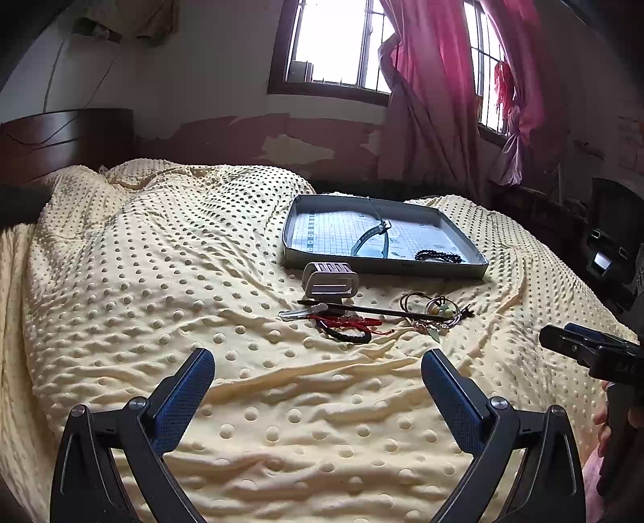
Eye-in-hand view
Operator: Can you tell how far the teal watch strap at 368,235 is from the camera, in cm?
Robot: It's roughly 35.2 centimetres from the lens.
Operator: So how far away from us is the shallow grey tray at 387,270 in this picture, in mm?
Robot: The shallow grey tray at 387,270 sits about 353 millimetres away.
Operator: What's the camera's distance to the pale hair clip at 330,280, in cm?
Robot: About 27.5 centimetres from the camera.
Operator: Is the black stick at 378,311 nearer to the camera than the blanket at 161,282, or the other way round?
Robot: The blanket is closer.
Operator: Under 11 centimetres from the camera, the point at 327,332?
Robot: No.
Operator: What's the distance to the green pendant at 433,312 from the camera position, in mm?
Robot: Somewhere near 291 millimetres.
